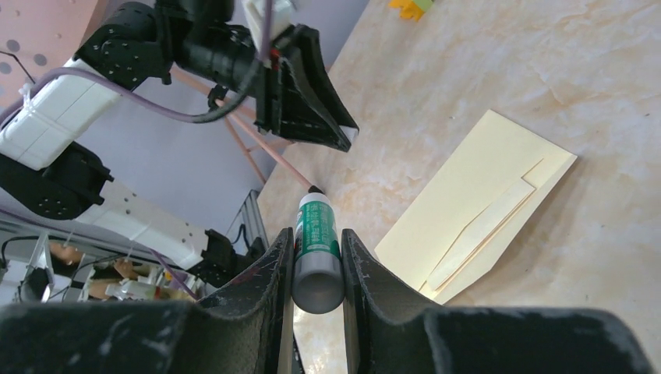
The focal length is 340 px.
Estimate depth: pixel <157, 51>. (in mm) 329
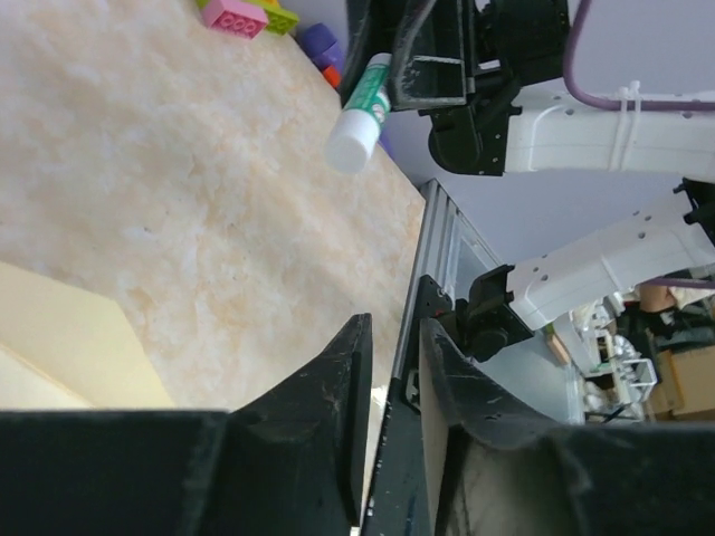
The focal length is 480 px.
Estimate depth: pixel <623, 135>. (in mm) 362
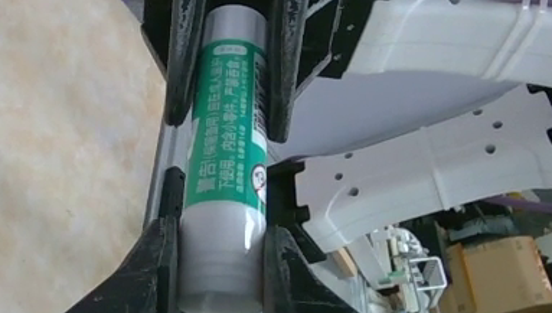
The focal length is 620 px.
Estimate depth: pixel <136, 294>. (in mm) 96
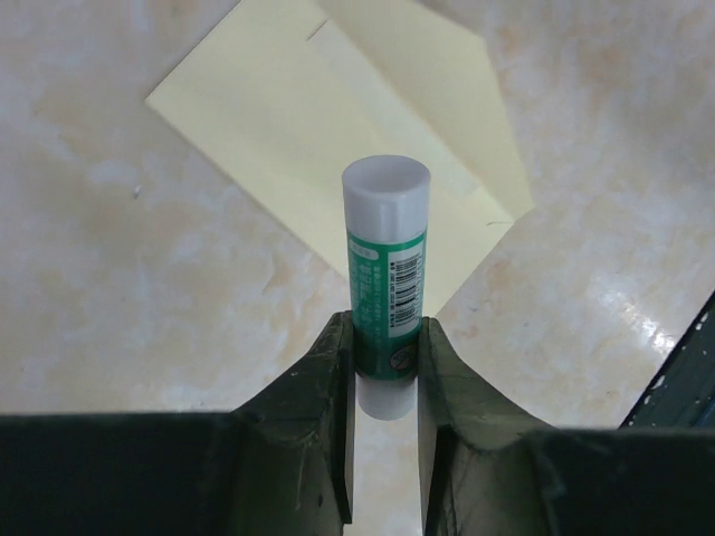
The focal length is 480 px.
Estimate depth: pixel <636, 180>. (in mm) 355
